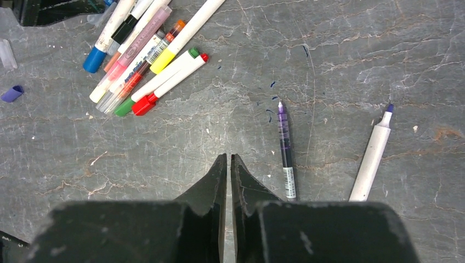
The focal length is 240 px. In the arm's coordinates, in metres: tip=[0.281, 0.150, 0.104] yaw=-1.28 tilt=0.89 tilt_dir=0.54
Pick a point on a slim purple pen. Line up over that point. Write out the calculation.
Slim purple pen: pixel (283, 125)
Where the gripper would land: (257, 145)
Error right in the image ≈ 0.026 m
Error up in the image ≈ 0.020 m
Image right, in the arm's axes = (cos(yaw), sin(yaw)) = (cos(-1.28), sin(-1.28)) = (0.287, -0.958)
Image up, in the arm's axes = (-sin(yaw), cos(yaw)) = (0.958, 0.287)
Move = error right × image right + error up × image up = 0.026 × (0.287, -0.958) + 0.020 × (0.958, 0.287) = (0.027, -0.019) m
New position = tip + move = (0.281, 0.150) + (0.027, -0.019) = (0.308, 0.131) m
Length of the move = √(0.027² + (-0.019)²) = 0.033 m
Lined up to begin with (within 0.02 m)? 0.033 ≥ 0.02, so no
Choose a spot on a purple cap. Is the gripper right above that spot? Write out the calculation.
Purple cap: pixel (15, 92)
Where the gripper would land: (257, 145)
Error right in the image ≈ -0.340 m
Error up in the image ≈ 0.064 m
Image right, in the arm's axes = (cos(yaw), sin(yaw)) = (cos(-1.28), sin(-1.28)) = (0.287, -0.958)
Image up, in the arm's axes = (-sin(yaw), cos(yaw)) = (0.958, 0.287)
Move = error right × image right + error up × image up = -0.340 × (0.287, -0.958) + 0.064 × (0.958, 0.287) = (-0.036, 0.344) m
New position = tip + move = (0.281, 0.150) + (-0.036, 0.344) = (0.245, 0.494) m
Length of the move = √((-0.036)² + 0.344²) = 0.346 m
Lined up (within 0.02 m)? 0.346 ≥ 0.02, so no
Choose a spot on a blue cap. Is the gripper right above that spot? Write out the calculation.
Blue cap: pixel (94, 60)
Where the gripper would land: (257, 145)
Error right in the image ≈ -0.195 m
Error up in the image ≈ 0.097 m
Image right, in the arm's axes = (cos(yaw), sin(yaw)) = (cos(-1.28), sin(-1.28)) = (0.287, -0.958)
Image up, in the arm's axes = (-sin(yaw), cos(yaw)) = (0.958, 0.287)
Move = error right × image right + error up × image up = -0.195 × (0.287, -0.958) + 0.097 × (0.958, 0.287) = (0.037, 0.215) m
New position = tip + move = (0.281, 0.150) + (0.037, 0.215) = (0.318, 0.365) m
Length of the move = √(0.037² + 0.215²) = 0.218 m
Lined up (within 0.02 m)? 0.218 ≥ 0.02, so no
